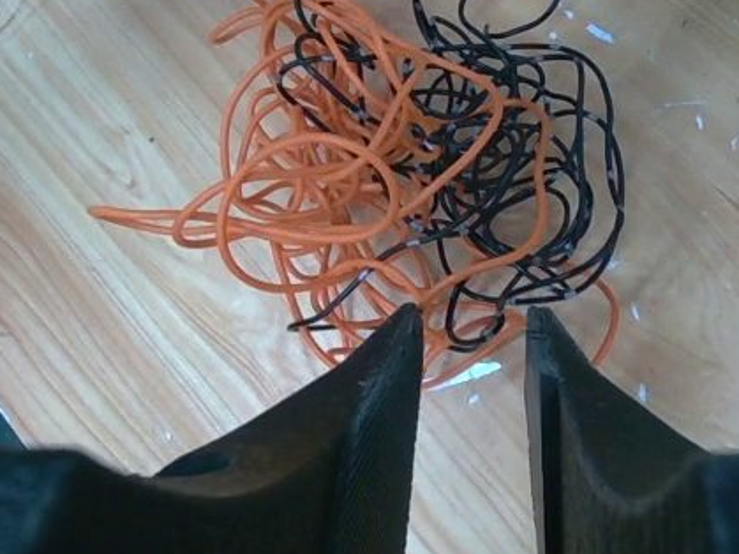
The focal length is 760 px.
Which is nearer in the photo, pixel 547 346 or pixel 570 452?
pixel 570 452

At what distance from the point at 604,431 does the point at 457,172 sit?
0.106 m

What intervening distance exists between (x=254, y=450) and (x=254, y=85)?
0.178 meters

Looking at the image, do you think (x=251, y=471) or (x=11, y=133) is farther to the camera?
(x=11, y=133)

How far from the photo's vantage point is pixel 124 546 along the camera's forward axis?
44 mm

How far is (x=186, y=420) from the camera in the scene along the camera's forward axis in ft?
0.792

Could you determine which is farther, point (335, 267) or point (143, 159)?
point (143, 159)

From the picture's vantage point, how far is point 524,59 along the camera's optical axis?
207mm

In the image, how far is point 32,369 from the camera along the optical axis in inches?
10.34

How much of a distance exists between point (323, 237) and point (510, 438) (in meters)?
0.075

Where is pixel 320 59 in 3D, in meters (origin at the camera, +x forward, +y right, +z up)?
(0.191, -0.012, 0.054)

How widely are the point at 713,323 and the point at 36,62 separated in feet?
0.768

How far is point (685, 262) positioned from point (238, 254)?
0.131m

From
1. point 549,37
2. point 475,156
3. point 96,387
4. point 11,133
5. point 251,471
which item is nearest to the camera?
point 251,471

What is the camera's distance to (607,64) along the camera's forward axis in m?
0.202

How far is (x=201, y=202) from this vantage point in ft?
0.723

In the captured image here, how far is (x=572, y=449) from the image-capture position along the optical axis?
78 mm

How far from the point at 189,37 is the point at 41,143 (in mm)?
62

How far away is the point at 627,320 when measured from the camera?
19.6 centimetres

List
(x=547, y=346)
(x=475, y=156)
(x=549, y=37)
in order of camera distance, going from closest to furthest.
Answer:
1. (x=547, y=346)
2. (x=475, y=156)
3. (x=549, y=37)

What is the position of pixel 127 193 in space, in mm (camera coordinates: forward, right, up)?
(256, -75, 27)

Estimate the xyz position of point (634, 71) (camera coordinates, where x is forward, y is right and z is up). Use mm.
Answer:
(200, 74, 57)

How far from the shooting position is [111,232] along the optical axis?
257mm
